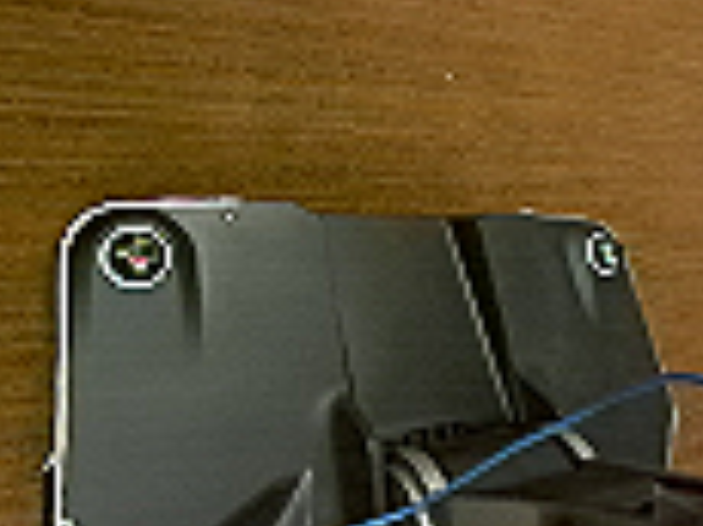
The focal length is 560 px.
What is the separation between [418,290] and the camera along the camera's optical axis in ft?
2.038

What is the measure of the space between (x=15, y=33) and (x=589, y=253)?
823 millimetres

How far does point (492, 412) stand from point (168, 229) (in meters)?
0.376

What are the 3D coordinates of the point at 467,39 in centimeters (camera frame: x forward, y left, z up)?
(97.4, -20.7, 39.7)

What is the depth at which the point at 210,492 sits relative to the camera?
450 millimetres

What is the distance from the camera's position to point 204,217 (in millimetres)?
520

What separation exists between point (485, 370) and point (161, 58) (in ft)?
2.114

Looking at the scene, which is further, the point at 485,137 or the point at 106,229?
the point at 485,137

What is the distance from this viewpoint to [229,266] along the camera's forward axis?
514mm

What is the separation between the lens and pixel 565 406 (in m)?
0.584

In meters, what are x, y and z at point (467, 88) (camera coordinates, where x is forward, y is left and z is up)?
(0.959, -0.204, 0.305)

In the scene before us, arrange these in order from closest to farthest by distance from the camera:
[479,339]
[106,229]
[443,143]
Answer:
[106,229] < [479,339] < [443,143]

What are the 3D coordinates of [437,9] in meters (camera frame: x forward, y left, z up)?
(0.967, -0.151, 0.446)

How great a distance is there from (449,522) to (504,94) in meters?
0.780

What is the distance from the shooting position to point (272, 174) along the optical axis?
78.1 centimetres

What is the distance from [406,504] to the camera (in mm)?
424

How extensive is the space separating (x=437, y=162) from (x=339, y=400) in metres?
0.406

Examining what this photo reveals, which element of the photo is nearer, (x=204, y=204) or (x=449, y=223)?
(x=204, y=204)

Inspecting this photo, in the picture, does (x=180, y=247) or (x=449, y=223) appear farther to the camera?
(x=449, y=223)

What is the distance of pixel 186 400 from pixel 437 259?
32.2cm

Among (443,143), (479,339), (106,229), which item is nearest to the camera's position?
(106,229)

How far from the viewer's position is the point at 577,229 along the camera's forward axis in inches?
27.13

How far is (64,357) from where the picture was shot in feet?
1.462
